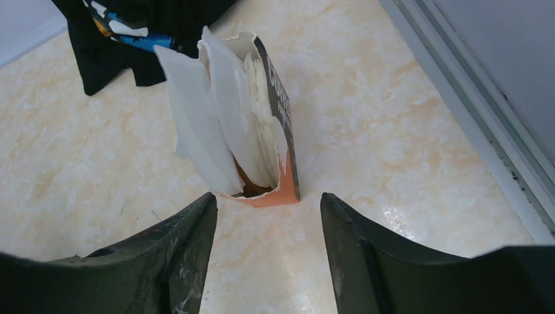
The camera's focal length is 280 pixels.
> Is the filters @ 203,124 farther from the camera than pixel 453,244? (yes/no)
No
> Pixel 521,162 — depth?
Approximately 29.4 cm
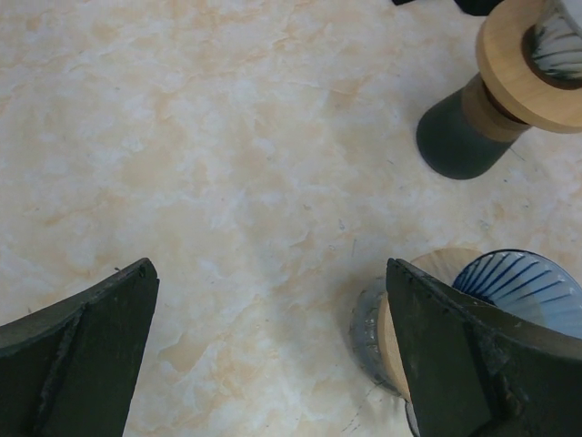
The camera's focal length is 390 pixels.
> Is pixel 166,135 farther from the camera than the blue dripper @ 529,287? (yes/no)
Yes
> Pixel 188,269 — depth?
Approximately 35.5 cm
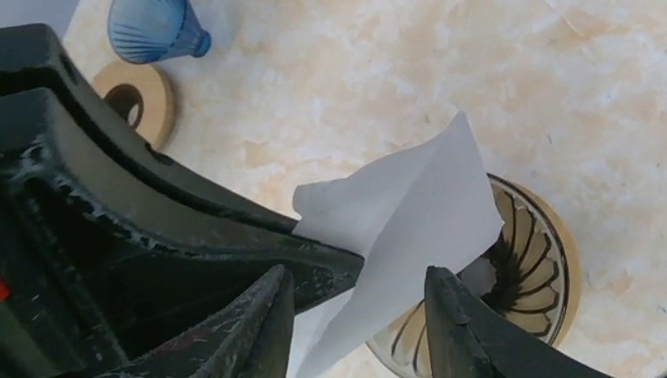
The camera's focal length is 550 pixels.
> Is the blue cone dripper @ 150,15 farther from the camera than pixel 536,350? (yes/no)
Yes
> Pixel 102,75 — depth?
Approximately 62.2 cm
